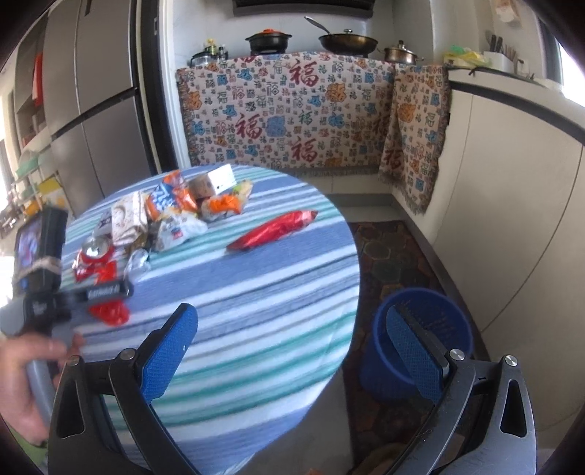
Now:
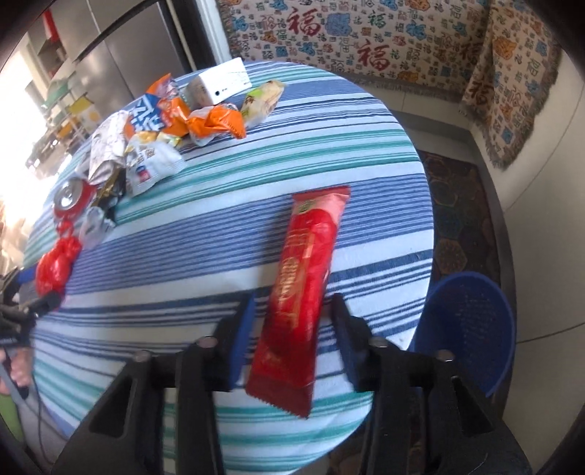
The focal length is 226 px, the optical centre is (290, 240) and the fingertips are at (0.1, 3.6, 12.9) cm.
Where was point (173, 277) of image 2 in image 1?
[213, 288]
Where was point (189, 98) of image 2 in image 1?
[191, 190]
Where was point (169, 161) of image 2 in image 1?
[197, 225]
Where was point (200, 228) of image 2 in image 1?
[223, 263]
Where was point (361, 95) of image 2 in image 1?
[301, 185]
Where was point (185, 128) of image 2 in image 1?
[194, 210]
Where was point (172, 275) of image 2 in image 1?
[211, 287]
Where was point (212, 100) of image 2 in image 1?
[215, 191]
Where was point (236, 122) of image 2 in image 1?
[237, 204]
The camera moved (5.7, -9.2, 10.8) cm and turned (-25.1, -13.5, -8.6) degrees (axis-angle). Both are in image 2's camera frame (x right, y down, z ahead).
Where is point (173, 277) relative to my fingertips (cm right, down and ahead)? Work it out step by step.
Same point in image 1: (213, 288)
Lens distortion: noticeable, but triangulation still works here
Corrected for the turn = (213, 288) rotated by (25.1, 13.5, 8.6) degrees = (270, 180)
Shift in x = 270 − 173 = 97 px
Pixels from centre = 270 − 290 = -20 px
Depth = (focal length × move right − pixels from centre × move ahead) ÷ shift = (226 × 5.7 − (-20) × 10.8) ÷ 97 = (1288.2 − (-216)) ÷ 97 = 1504.2 ÷ 97 = 15.5 cm
Right of the camera ≈ -8.9 cm
Down from the camera ≈ 2.9 cm
From the fingertips = (right, down, depth) − fingertips = (-8.9, 2.9, 15.5) − (0.1, 3.6, 12.9) = (-9.0, -0.7, 2.6) cm
If I closed now, would that point be between the fingertips? no
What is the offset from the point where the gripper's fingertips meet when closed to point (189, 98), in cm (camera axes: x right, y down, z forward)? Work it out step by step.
Same point in image 1: (191, 190)
Lens distortion: too large to triangulate
Depth ≈ 20.7 cm
Right of the camera ≈ -11.9 cm
Down from the camera ≈ -16.7 cm
From the fingertips = (right, down, depth) − fingertips = (-11.9, -16.7, 20.7) − (0.1, 3.6, 12.9) = (-12.0, -20.3, 7.8) cm
If I closed now, would that point be between the fingertips? no
